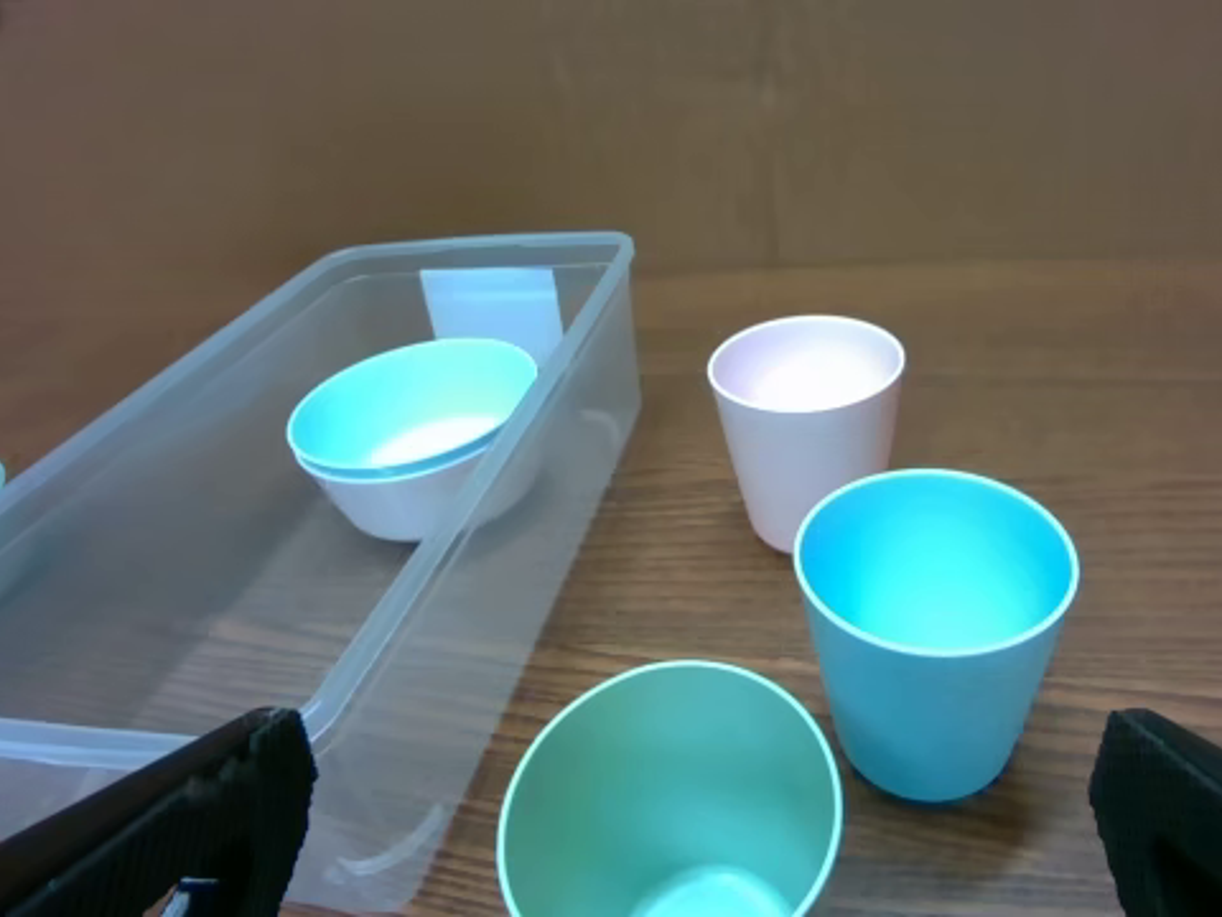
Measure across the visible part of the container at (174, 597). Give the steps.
Real span ≈ 19.8 cm
Opposite edges: (82, 431), (532, 641)
Span in the image = sqrt((532 - 82)^2 + (641 - 431)^2) = 497 px
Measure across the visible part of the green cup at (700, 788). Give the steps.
Real span ≈ 7.4 cm
Opposite edges: (510, 788), (838, 788)
Span in the image = 838 - 510 = 328 px
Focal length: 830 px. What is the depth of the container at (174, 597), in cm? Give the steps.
Distance from the camera = focal length * real span / span in the image = 830 * 19.8 / 497 = 33.1 cm
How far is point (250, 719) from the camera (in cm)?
8.7
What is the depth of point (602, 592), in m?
0.357
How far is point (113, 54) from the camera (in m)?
0.632
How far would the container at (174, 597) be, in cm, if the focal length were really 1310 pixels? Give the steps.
Distance from the camera = focal length * real span / span in the image = 1310 * 19.8 / 497 = 52.2 cm
